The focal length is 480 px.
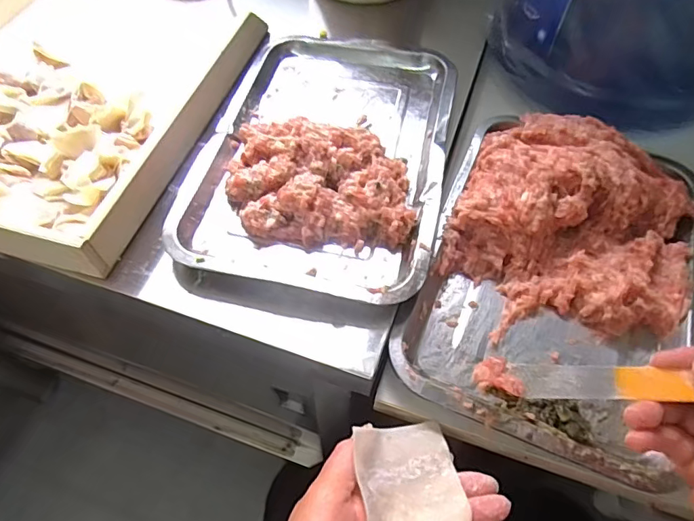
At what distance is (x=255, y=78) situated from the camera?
1.565 feet

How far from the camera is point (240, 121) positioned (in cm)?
44.5

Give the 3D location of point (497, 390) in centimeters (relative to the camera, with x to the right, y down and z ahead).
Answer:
(9.1, 7.8, 28.8)

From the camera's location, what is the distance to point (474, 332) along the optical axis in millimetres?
369

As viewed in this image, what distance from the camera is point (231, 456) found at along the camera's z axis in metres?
0.977

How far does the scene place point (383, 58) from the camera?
494 mm

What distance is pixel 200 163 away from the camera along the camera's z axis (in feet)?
1.335

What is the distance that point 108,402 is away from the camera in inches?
39.91

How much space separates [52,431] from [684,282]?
3.708ft

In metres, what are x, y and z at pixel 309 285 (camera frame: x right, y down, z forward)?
(-0.027, 0.018, 0.347)

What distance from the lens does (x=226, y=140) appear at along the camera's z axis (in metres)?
0.429

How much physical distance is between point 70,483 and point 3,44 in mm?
840

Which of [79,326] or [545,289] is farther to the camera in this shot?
[79,326]

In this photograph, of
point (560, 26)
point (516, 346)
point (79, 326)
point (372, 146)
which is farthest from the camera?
point (79, 326)

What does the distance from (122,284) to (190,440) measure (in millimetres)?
718

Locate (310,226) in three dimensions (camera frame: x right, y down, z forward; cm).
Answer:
(-2.8, -2.6, 36.7)

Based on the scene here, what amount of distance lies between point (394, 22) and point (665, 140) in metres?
0.347

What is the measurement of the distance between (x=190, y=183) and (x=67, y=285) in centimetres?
79.8

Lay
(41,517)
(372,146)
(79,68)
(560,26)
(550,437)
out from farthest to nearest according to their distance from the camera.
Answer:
(41,517) > (79,68) > (560,26) > (372,146) > (550,437)

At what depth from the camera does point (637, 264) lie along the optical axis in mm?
381

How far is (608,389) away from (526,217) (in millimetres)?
156

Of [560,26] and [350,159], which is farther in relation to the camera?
[560,26]

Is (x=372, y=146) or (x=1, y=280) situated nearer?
(x=372, y=146)
